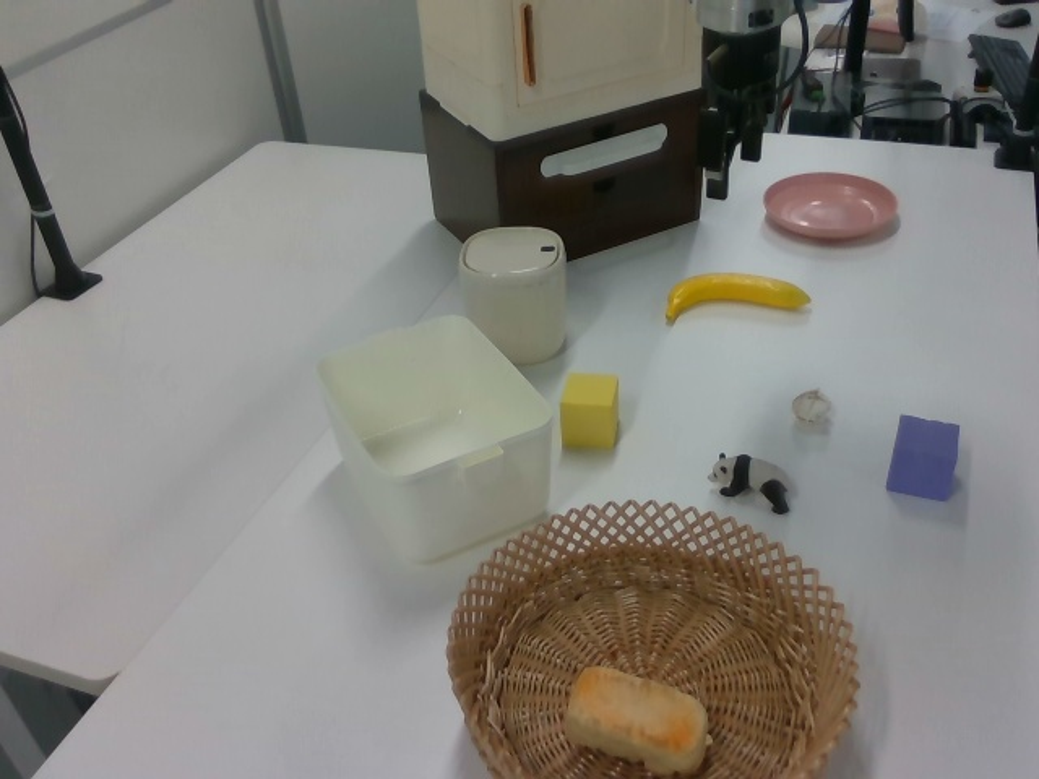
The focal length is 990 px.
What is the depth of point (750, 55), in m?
0.939
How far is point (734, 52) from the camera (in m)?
0.939
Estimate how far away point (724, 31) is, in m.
0.937
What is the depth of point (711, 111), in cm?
95.5
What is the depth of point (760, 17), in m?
0.904
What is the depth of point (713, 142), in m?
0.966
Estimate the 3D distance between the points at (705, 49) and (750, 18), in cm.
6.2
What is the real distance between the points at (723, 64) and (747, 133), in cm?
13.4
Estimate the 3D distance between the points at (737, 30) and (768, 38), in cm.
3.6
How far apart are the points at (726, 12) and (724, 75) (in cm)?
6.3
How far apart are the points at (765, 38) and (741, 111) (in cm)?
7.6
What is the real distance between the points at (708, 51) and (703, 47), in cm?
1.2
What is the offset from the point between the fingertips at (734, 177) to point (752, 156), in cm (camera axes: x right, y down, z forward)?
2.5, -2.8, 2.4
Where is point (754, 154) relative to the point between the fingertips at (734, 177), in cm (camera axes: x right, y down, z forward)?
2.6, -2.9, 2.2
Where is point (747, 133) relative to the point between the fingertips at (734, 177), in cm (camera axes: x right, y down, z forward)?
1.6, -5.0, 1.1
